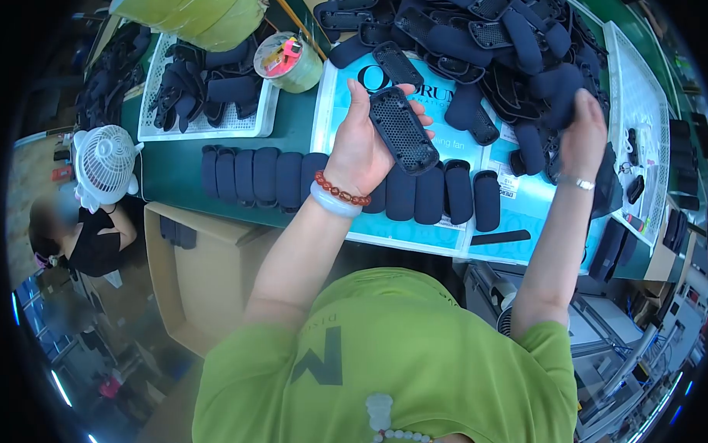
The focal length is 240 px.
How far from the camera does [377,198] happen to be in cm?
42.8

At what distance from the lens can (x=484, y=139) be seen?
1.212 feet

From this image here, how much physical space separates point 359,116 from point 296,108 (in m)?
0.25

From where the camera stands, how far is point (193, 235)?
588 millimetres

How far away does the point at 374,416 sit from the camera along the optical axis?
0.13 m

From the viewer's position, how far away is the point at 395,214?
0.43 m

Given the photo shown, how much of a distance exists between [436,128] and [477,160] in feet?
0.33

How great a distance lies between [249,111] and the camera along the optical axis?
379 mm

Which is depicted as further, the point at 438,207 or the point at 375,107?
the point at 438,207

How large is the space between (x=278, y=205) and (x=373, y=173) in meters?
0.26

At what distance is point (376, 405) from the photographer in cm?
13.9

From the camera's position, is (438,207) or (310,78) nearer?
(310,78)

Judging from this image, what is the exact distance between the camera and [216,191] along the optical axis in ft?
1.53

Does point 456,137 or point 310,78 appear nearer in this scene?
point 310,78

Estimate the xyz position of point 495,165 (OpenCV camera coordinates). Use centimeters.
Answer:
(27.4, -11.1, 39.1)

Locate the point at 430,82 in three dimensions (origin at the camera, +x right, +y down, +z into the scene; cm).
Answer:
(13.8, -25.8, 36.6)

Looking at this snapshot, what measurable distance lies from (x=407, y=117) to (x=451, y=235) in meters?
0.28

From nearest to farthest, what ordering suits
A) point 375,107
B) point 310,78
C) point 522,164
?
point 375,107 < point 310,78 < point 522,164

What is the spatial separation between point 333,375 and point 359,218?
0.33 meters

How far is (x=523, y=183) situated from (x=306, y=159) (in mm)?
443

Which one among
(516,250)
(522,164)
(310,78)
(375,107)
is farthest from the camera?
(516,250)

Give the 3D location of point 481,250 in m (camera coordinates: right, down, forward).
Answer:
(0.270, 0.062, 0.447)

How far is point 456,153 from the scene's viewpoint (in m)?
0.40
